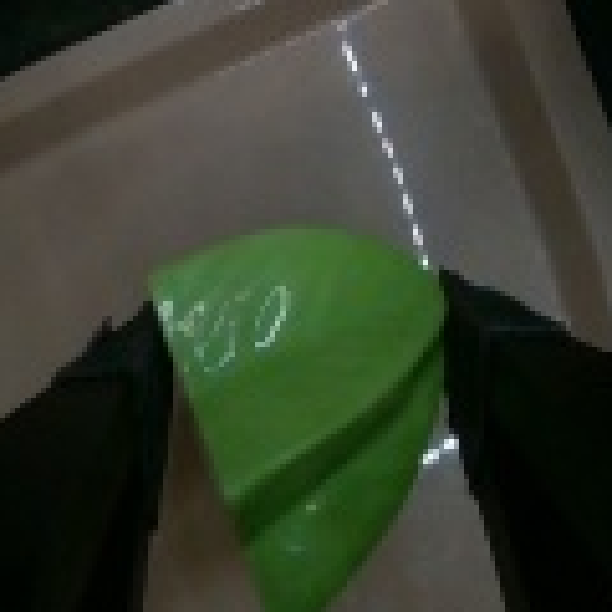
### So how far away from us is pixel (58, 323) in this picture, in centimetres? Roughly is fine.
21 centimetres.

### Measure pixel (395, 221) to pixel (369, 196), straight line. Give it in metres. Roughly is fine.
About 0.01 metres apart.

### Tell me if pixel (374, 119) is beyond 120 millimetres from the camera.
yes

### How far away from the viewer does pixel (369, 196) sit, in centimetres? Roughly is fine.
Its depth is about 22 centimetres.

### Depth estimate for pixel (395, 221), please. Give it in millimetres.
About 225 millimetres from the camera.

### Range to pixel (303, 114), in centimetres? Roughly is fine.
About 22 centimetres from the camera.

